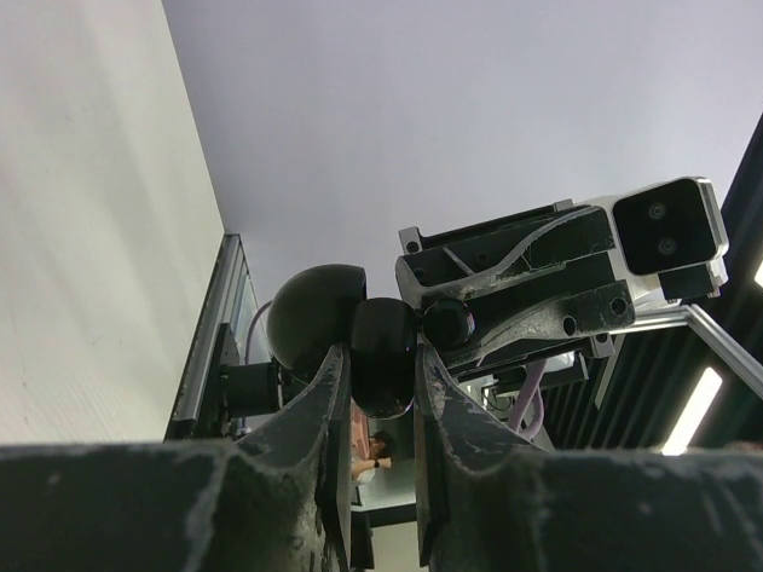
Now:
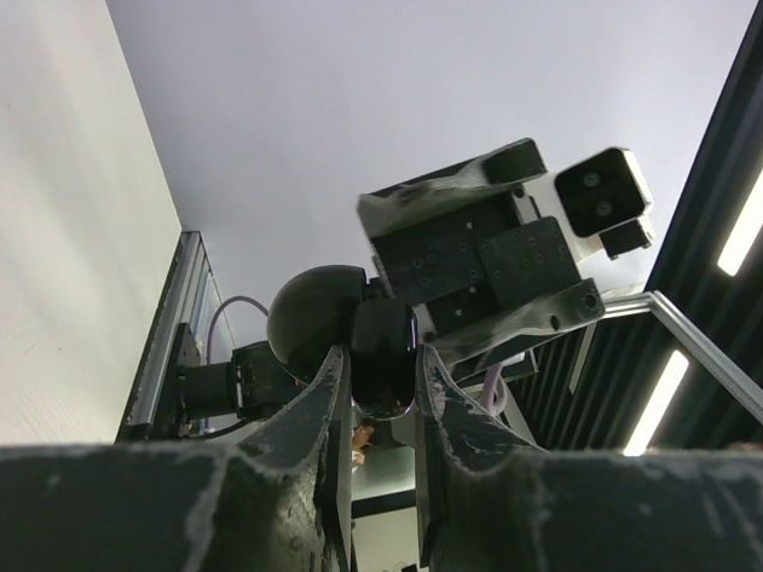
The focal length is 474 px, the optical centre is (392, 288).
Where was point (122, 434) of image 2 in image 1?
[170, 429]
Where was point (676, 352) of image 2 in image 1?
[709, 368]
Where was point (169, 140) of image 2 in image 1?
[215, 146]
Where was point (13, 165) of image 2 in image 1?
[86, 165]
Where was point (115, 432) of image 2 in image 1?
[165, 426]
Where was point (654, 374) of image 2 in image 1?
[686, 389]
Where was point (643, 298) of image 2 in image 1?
[680, 311]
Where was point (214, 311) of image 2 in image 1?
[253, 313]
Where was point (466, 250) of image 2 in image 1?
moved
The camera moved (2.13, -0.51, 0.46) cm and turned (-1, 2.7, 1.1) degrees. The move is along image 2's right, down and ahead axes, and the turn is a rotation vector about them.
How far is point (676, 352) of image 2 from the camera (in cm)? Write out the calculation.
In image 1: (709, 368)
Lens distortion: small
Without the rotation = (709, 368) rotated by (1, -2.7, -1.1) degrees = (678, 352)
Shift in x = 678 - 676 = 2 px, too small to triangulate
Depth by eye ≈ 239.0 cm
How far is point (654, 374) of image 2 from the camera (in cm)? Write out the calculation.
In image 1: (686, 389)
Lens distortion: small
Without the rotation = (686, 389) rotated by (1, -2.7, -1.1) degrees = (657, 372)
Shift in x = 657 - 654 = 3 px, too small to triangulate
Depth by eye ≈ 264.1 cm
